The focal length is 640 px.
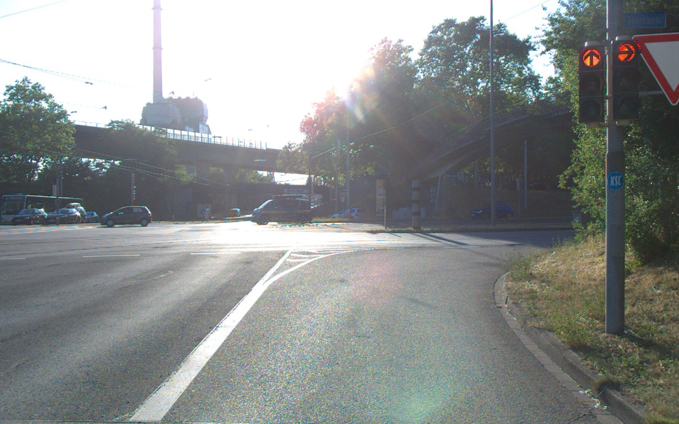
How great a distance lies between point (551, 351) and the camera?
681 cm

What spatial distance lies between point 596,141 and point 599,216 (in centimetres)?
144

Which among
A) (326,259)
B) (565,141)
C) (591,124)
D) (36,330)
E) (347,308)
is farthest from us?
(565,141)

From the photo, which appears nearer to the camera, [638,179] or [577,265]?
[638,179]

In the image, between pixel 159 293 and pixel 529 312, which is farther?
pixel 159 293

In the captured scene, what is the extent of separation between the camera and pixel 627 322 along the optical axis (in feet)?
22.6

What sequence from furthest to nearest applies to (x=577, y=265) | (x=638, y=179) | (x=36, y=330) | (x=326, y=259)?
1. (x=326, y=259)
2. (x=577, y=265)
3. (x=638, y=179)
4. (x=36, y=330)

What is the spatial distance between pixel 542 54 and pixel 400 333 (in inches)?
229

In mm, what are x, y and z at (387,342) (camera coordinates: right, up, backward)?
(532, -1389, -7146)

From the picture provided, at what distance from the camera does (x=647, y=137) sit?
9.51m

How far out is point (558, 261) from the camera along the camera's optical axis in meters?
14.3

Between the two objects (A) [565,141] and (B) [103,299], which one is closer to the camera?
(B) [103,299]

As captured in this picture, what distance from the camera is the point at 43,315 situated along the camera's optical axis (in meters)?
8.84

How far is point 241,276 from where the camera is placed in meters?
13.4

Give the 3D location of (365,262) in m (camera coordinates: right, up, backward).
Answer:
(0.66, -1.24, -16.30)

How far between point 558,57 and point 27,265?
42.5 feet

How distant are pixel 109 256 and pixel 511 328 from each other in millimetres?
13454

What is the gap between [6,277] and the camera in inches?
521

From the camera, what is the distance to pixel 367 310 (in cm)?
924

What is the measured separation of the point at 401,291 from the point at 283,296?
2149 mm

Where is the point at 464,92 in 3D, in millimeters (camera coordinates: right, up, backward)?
(14310, 13075, -72696)

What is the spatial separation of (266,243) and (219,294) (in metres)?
12.7

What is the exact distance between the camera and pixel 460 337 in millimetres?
7441
